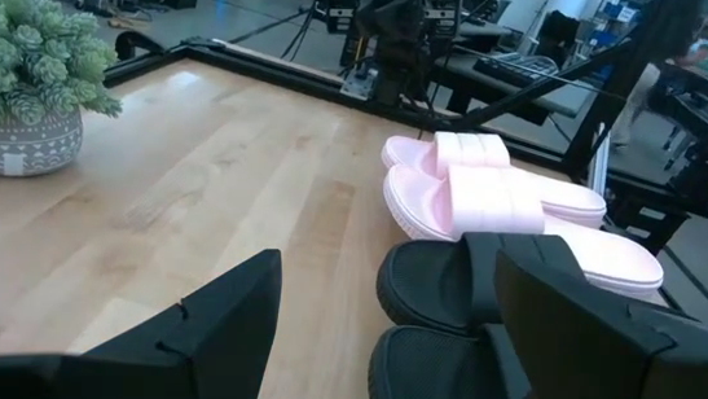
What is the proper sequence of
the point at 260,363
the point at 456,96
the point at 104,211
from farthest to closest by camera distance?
1. the point at 456,96
2. the point at 104,211
3. the point at 260,363

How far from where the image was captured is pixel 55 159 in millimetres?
358

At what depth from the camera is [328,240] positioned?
1.300ft

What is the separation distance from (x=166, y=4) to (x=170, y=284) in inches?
205.76

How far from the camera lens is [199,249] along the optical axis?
34.0 cm

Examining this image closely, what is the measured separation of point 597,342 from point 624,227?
3.009 feet

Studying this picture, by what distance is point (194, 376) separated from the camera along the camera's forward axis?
6.1 centimetres

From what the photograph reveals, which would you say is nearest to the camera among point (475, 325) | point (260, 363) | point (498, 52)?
point (260, 363)

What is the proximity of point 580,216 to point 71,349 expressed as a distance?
0.468 m

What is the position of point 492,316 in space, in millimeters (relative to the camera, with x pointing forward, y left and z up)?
(232, -77, -65)

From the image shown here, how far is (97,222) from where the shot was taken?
0.335 m

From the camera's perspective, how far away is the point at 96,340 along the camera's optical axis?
0.248 metres

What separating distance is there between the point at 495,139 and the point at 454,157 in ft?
0.210

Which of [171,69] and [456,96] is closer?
[171,69]

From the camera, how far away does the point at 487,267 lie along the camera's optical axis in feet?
0.838

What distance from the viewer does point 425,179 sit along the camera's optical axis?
392 mm

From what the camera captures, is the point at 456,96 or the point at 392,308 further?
the point at 456,96

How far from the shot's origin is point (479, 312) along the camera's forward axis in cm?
23.3

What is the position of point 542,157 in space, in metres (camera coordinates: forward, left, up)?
(0.764, -0.346, 0.077)

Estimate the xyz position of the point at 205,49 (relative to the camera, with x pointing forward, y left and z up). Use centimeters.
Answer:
(76.1, 27.2, 27.3)

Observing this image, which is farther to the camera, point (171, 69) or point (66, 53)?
point (171, 69)

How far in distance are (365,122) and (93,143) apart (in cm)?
40.7

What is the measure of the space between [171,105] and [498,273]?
0.554m
